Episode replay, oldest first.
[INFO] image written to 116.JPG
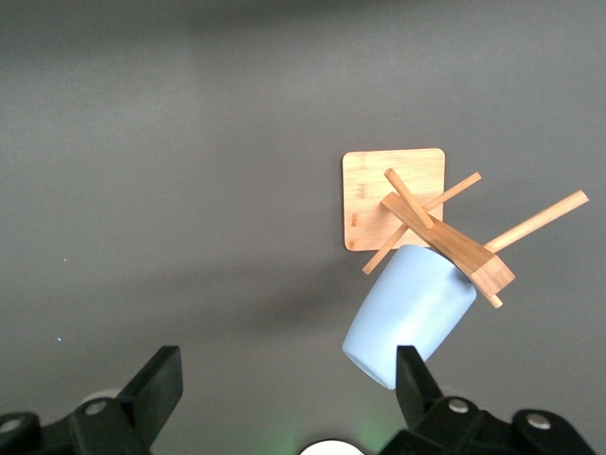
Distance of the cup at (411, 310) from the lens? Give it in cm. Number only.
28.9
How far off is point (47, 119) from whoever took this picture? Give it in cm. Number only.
56.3
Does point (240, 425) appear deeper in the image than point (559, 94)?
Yes.
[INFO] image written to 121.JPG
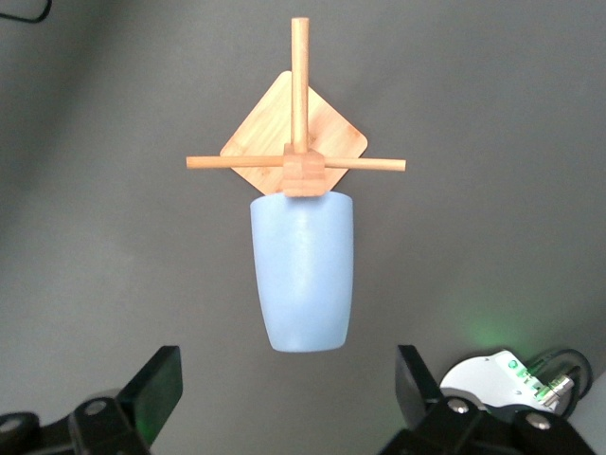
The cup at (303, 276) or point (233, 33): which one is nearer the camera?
cup at (303, 276)
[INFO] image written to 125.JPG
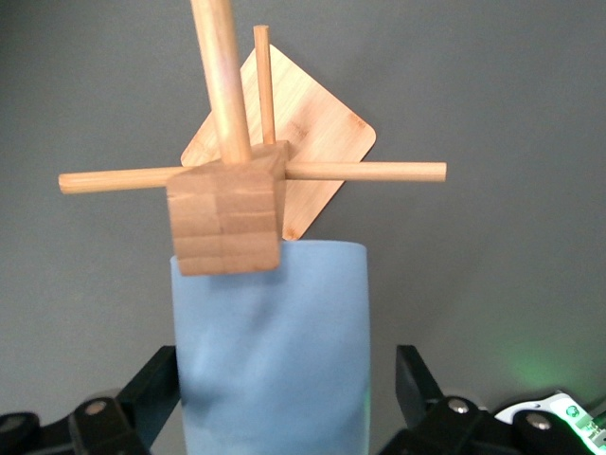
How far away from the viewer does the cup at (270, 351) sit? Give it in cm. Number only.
12.1
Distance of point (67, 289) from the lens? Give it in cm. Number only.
44.7
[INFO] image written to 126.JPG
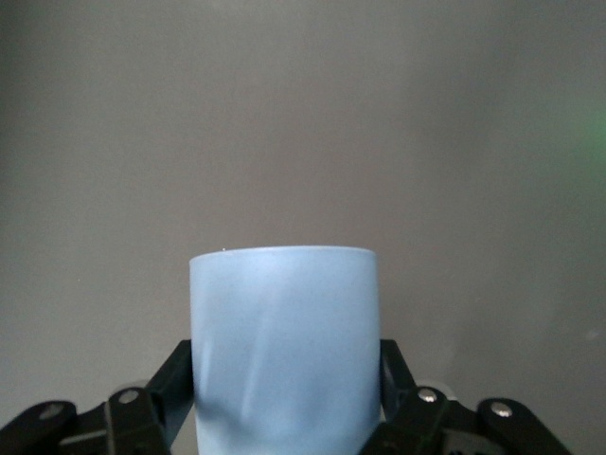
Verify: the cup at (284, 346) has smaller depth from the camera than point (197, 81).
Yes.
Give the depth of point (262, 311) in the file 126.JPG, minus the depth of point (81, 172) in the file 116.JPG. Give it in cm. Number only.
-46.6
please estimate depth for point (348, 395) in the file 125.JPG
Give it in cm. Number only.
13.2
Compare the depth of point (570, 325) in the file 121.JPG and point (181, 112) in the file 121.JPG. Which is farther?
point (570, 325) in the file 121.JPG
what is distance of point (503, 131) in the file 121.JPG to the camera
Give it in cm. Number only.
55.8
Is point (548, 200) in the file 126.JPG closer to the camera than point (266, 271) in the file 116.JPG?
Yes.
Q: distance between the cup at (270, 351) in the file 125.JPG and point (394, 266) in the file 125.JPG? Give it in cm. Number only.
35.8
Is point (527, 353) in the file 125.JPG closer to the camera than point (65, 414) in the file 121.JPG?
Yes.
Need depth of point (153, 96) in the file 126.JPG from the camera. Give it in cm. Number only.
45.4
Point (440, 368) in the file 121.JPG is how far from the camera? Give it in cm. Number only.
65.4
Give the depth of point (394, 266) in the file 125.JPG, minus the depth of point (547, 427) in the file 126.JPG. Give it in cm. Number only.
-7.0
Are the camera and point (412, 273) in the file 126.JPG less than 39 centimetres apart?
No.
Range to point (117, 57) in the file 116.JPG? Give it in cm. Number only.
54.3
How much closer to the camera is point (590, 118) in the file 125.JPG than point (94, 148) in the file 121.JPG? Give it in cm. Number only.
11.0
